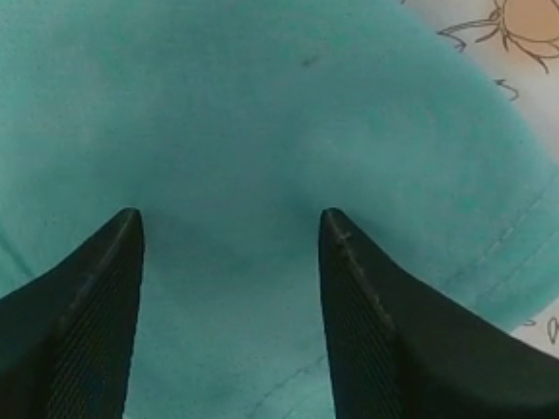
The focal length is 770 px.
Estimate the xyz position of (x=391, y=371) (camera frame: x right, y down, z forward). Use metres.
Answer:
(0.011, 0.016, 0.080)

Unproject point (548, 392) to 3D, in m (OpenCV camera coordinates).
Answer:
(0.014, 0.009, 0.041)

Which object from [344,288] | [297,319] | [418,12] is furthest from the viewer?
[297,319]

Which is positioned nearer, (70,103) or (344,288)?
(344,288)

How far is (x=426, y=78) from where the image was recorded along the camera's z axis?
0.142 metres

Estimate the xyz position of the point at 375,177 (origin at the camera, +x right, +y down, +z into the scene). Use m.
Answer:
(0.019, -0.006, 0.151)

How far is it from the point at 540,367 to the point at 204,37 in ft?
0.275

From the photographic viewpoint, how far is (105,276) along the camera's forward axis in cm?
10.9

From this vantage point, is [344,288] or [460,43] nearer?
[344,288]

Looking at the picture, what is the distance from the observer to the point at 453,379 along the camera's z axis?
0.235 feet

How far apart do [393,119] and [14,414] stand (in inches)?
3.83

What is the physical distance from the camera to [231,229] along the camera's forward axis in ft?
0.512

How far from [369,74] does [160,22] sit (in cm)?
4.0

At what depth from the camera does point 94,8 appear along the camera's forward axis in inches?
5.17

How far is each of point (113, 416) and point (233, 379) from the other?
6.2cm

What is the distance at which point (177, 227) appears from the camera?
155 millimetres

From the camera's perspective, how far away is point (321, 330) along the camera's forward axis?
17.0 cm

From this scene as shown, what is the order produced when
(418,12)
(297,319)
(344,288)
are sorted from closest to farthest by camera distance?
(344,288), (418,12), (297,319)

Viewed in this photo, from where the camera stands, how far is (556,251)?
157 mm

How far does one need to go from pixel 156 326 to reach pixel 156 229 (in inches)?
0.93

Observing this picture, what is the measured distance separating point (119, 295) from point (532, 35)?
0.090 metres

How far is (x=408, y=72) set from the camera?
5.57 inches

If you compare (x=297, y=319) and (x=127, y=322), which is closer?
(x=127, y=322)
